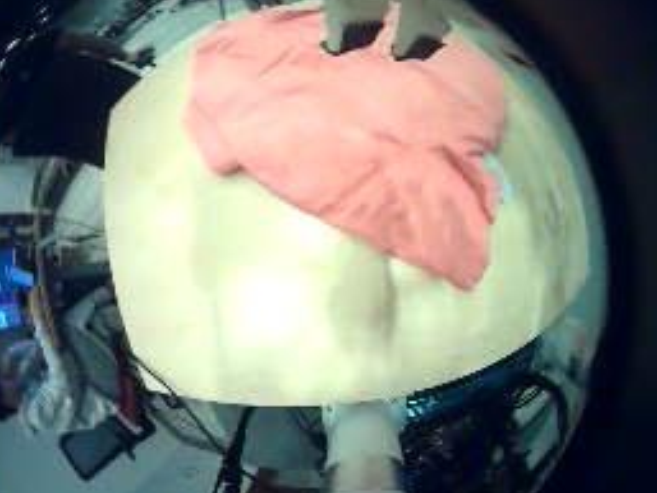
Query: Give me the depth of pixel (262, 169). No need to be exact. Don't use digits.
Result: Twenty centimetres.
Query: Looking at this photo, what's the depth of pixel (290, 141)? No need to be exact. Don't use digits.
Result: Twenty-one centimetres.
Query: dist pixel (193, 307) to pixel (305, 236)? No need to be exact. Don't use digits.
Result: Nineteen centimetres.
